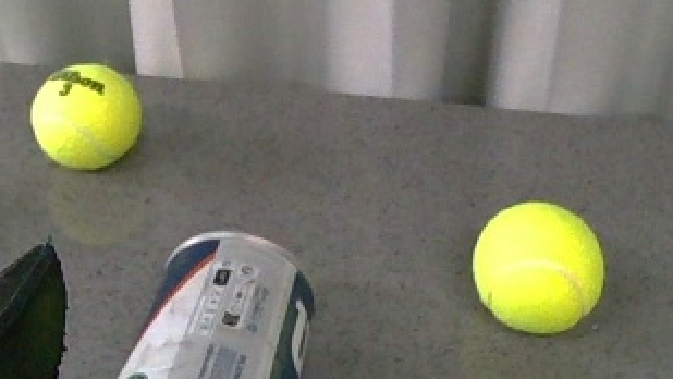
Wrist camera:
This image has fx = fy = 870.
The span of the yellow Wilson ball at <536, 264> from edge to edge is 6.5 cm.
As far as I can tell, the yellow Wilson ball at <536, 264> is 42.7 cm from the camera.
